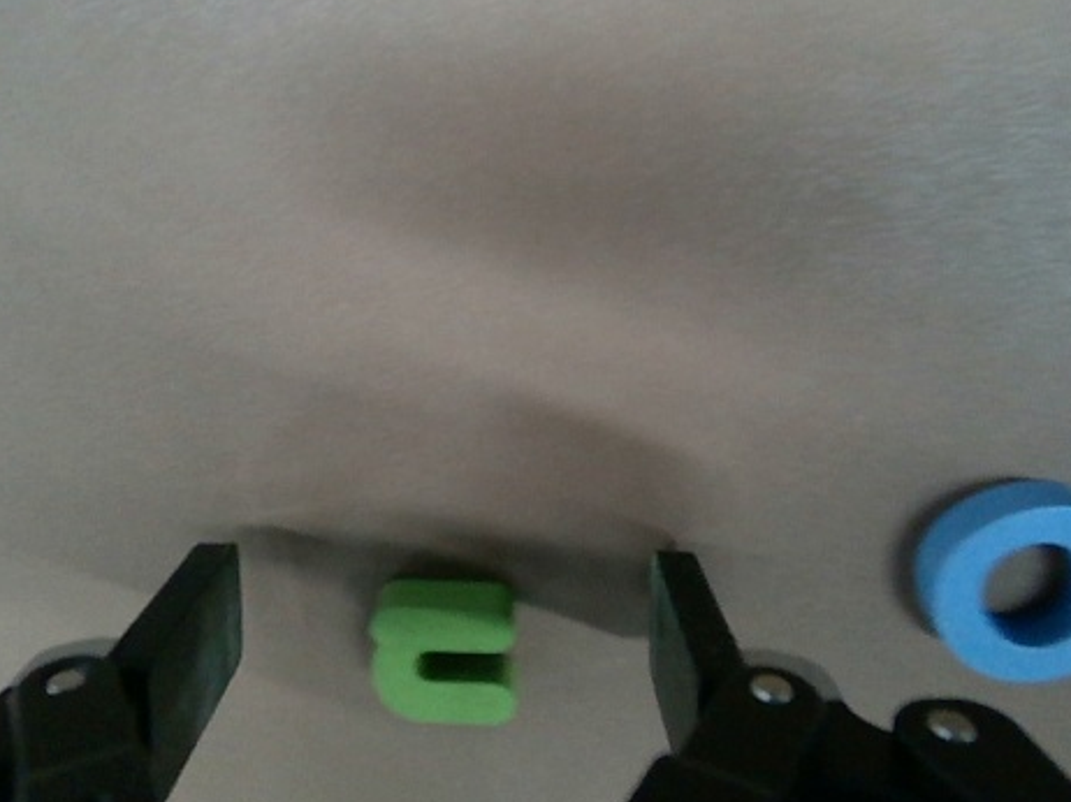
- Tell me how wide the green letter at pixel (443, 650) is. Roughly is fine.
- Approx. 2 centimetres
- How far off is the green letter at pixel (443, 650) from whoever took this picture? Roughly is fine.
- Approx. 15 centimetres
